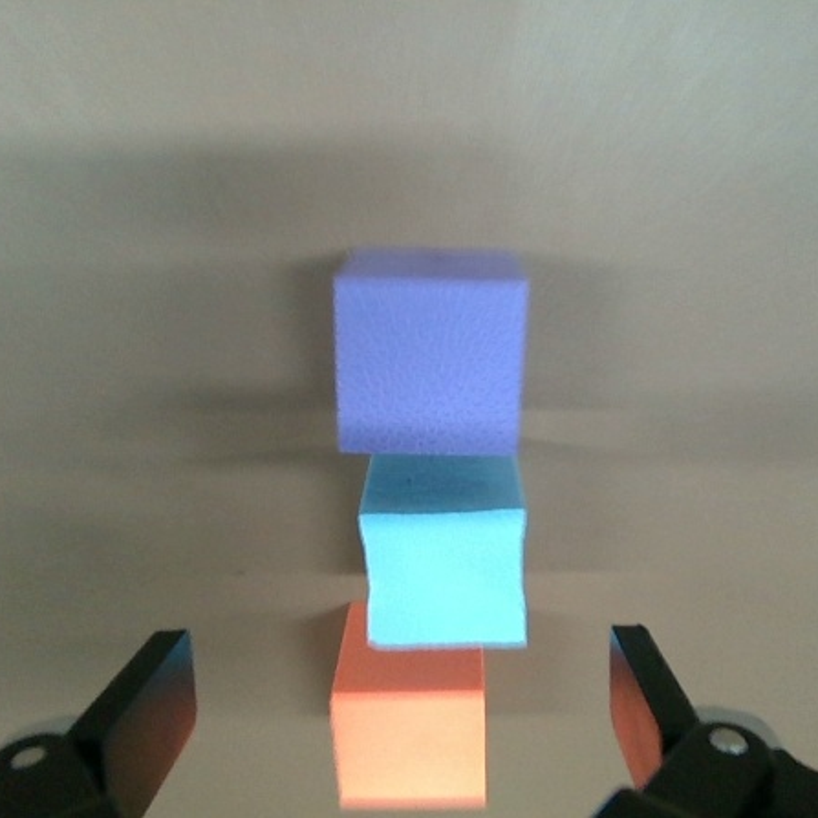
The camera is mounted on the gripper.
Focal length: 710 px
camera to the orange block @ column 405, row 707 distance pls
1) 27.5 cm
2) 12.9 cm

1

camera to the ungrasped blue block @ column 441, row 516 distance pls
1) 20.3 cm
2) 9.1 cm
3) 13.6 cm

1

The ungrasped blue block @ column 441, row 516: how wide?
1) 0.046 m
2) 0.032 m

1

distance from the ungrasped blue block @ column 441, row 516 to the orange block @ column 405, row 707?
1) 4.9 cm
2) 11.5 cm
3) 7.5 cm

2

